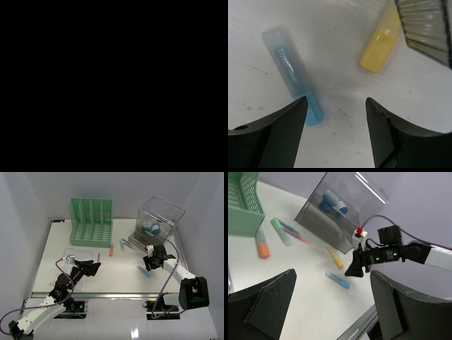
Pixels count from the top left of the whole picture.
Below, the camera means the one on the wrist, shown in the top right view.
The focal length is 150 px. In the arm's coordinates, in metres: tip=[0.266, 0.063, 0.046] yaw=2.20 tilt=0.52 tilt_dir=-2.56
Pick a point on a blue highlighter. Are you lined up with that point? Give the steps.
Blue highlighter: pixel (291, 73)
Spot straight below the gripper: (336, 87)
Offset right in the picture ≈ -0.046 m
Offset up in the picture ≈ 0.021 m
Picture right, in the arm's axes = (cos(yaw), sin(yaw)) = (cos(2.20), sin(2.20)) = (-0.589, 0.808)
Picture up, in the arm's axes = (-sin(yaw), cos(yaw)) = (-0.808, -0.589)
Move = offset right × picture right + offset up × picture up = -0.046 × (-0.589, 0.808) + 0.021 × (-0.808, -0.589) = (0.010, -0.050) m
Goal = tip + move = (0.266, 0.063) + (0.010, -0.050) = (0.276, 0.013) m
Length of the move = √(0.010² + (-0.050)²) = 0.051 m
Lined up (within 0.02 m)? 0.051 ≥ 0.02, so no
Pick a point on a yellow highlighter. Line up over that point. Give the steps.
Yellow highlighter: pixel (381, 46)
Spot straight below the gripper: (336, 87)
Offset right in the picture ≈ 0.045 m
Offset up in the picture ≈ 0.050 m
Picture right, in the arm's axes = (cos(yaw), sin(yaw)) = (cos(2.20), sin(2.20)) = (-0.589, 0.808)
Picture up, in the arm's axes = (-sin(yaw), cos(yaw)) = (-0.808, -0.589)
Move = offset right × picture right + offset up × picture up = 0.045 × (-0.589, 0.808) + 0.050 × (-0.808, -0.589) = (-0.067, 0.007) m
Goal = tip + move = (0.266, 0.063) + (-0.067, 0.007) = (0.199, 0.070) m
Length of the move = √((-0.067)² + 0.007²) = 0.067 m
Lined up before moving (within 0.02 m)? 0.067 ≥ 0.02, so no
